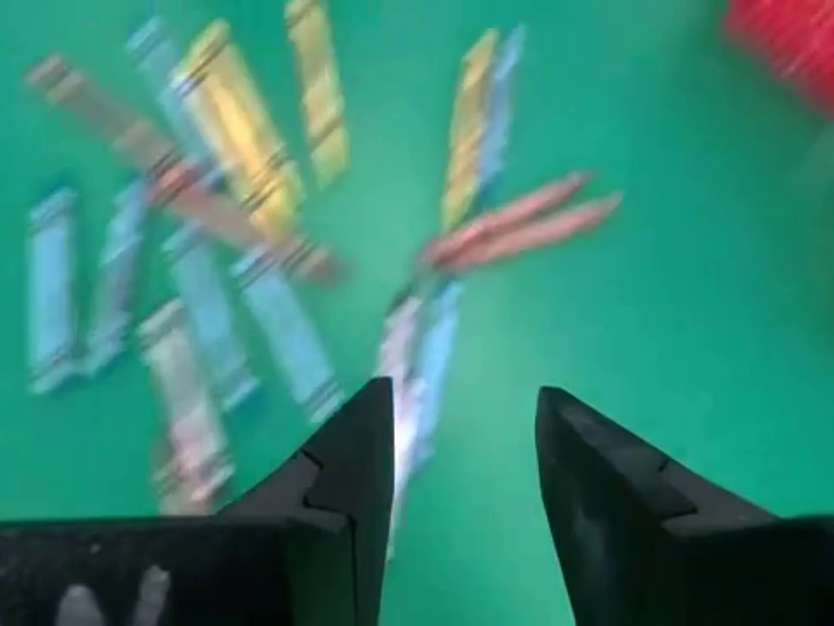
Q: Would the gripper still be short of the crayons seen at (228, 226) after advancing 6.5 cm in the direction it points? True or false?
A: True.
Q: need to line the fingers up with the crayons seen at (228, 226), which way, left or right?
A: The answer is left.
